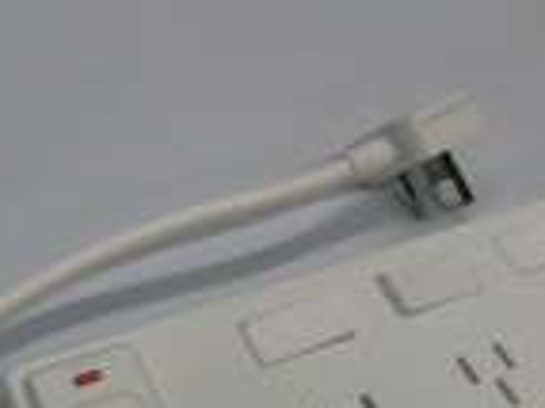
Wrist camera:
closest to lens, the spot at (268, 108) or the spot at (447, 47):
spot at (268, 108)
the plug @ (413, 158) camera range (cm):
27.3
farthest of the spot at (356, 28) and the spot at (405, 284):
spot at (356, 28)
closest between the spot at (139, 265) and the spot at (150, 398):
spot at (150, 398)
the spot at (215, 97) depth from viewpoint (cm):
30.8
